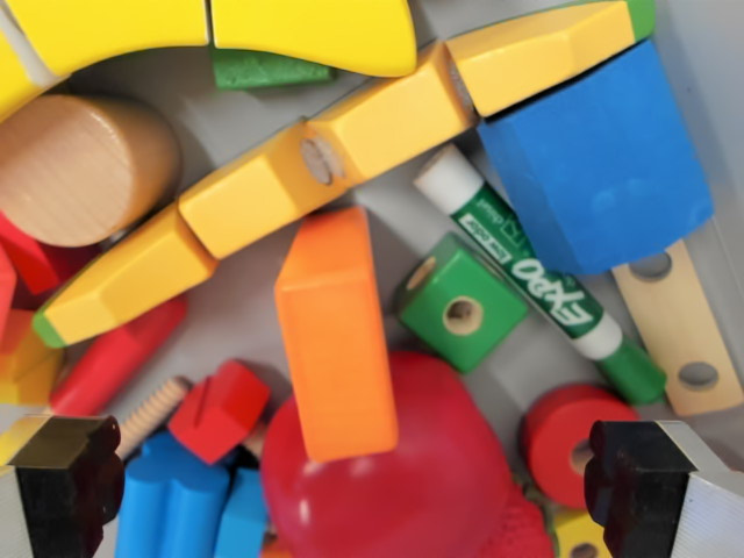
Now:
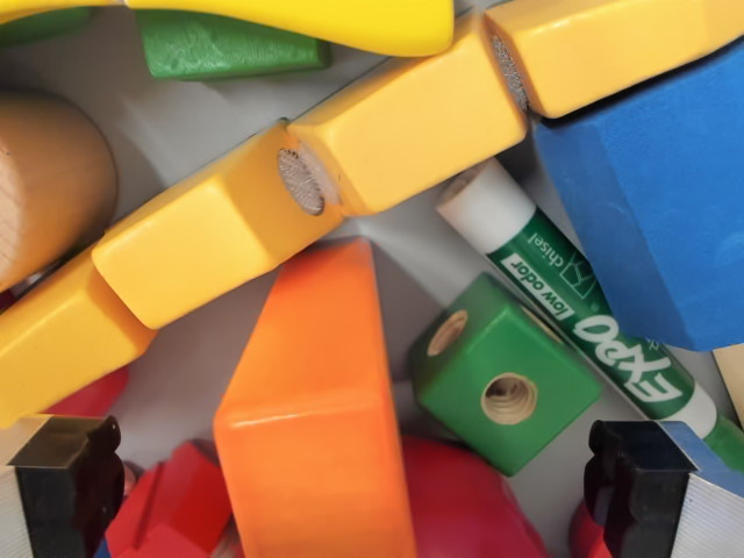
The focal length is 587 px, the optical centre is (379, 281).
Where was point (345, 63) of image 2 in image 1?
[346, 78]
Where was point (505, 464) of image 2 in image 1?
[460, 364]
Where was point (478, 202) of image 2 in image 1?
[441, 177]
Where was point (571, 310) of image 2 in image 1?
[509, 256]
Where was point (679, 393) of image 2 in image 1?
[590, 318]
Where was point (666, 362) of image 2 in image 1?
[580, 294]
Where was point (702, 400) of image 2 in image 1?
[609, 323]
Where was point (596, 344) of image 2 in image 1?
[528, 281]
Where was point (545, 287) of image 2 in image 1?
[490, 238]
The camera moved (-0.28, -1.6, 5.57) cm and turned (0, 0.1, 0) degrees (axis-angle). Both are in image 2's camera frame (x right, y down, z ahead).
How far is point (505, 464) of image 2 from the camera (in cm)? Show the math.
Match in image 1: (460, 364)
Lens distortion: small
With the camera's turn undone = (460, 364) rotated by (0, -0.1, 0) degrees = (459, 364)
Shift in y = 364 - 464 = -100 px
Pixels from centre = 364 - 281 = 83 px
Depth = (focal length * move down - pixels from centre * move ahead) / shift = (587 * (-1.6) - 83 * 5.57) / (-100) = (-939.2 - 462.31) / (-100) = -1401.51 / (-100) = 14.0 cm
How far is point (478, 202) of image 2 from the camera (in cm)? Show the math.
Match in image 1: (441, 177)
Lens distortion: small
With the camera's turn undone = (441, 177) rotated by (0, -0.1, 0) degrees = (440, 177)
Shift in x = 440 - 478 = -38 px
Pixels from centre = 440 - 379 = 61 px
Depth = (focal length * move right - pixels from centre * move ahead) / shift = (587 * (-0.28) - 61 * 5.57) / (-38) = (-164.36 - 339.77) / (-38) = -504.13 / (-38) = 13.3 cm
